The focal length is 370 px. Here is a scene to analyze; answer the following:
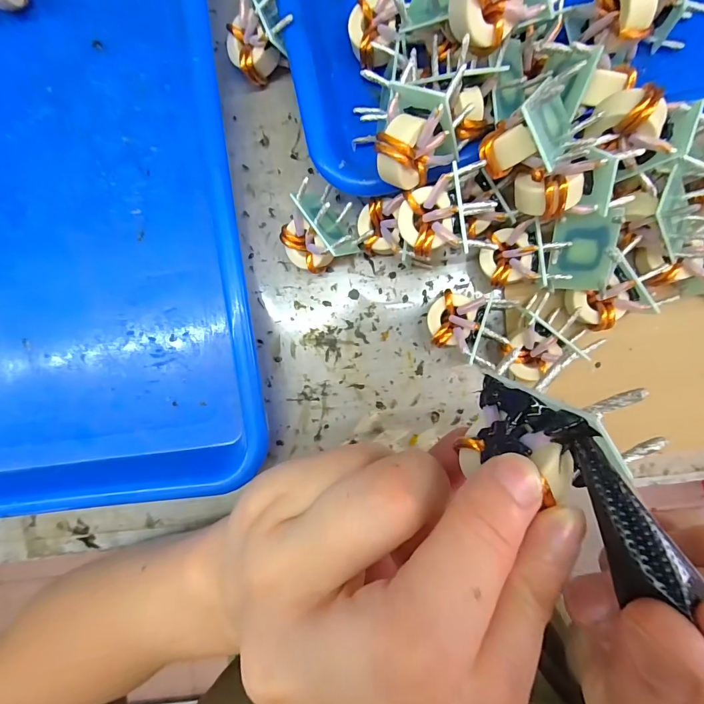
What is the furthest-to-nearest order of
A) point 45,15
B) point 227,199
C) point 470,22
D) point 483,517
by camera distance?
1. point 45,15
2. point 227,199
3. point 470,22
4. point 483,517

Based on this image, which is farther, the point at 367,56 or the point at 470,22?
the point at 367,56

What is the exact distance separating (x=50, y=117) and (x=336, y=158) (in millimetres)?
172

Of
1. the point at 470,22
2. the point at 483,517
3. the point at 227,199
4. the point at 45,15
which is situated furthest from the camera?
the point at 45,15

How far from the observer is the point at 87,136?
0.212m

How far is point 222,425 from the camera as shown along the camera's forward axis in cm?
21.7

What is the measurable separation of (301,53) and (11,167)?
0.178 metres

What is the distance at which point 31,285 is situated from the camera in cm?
21.9

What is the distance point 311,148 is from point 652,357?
0.219m

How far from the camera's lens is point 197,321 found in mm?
216

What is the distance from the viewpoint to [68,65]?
0.693 ft

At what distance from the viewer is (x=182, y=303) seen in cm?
21.6

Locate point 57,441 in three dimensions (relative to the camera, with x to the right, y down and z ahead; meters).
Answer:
(-0.177, 0.054, 0.223)

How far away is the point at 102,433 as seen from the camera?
222 millimetres

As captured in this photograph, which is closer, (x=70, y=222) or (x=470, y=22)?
(x=470, y=22)

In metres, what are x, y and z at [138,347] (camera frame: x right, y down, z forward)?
(-0.125, -0.003, 0.218)

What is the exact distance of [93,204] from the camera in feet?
0.704

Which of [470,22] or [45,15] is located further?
[45,15]

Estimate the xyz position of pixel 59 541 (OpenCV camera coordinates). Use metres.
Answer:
(-0.182, 0.117, 0.231)

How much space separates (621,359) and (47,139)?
349 mm

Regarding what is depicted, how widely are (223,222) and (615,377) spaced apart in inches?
9.04

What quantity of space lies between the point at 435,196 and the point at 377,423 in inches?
4.95

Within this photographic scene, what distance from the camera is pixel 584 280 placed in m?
0.189
